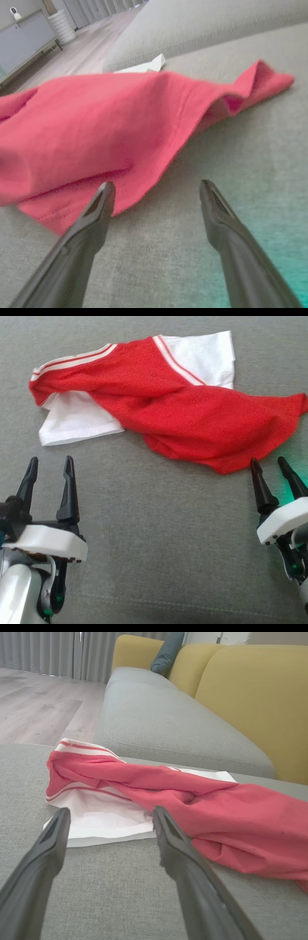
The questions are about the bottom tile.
the yellow backrest located at <285, 709> depth - 0.779 m.
pixel <302, 813> depth - 0.252 m.
pixel <87, 738> depth - 1.373 m.
pixel <90, 875> depth - 0.180 m.
pixel <181, 746> depth - 0.629 m.
pixel <74, 878> depth - 0.173 m.
distance from pixel <74, 878> to the yellow backrest located at <285, 709> - 0.852 m.
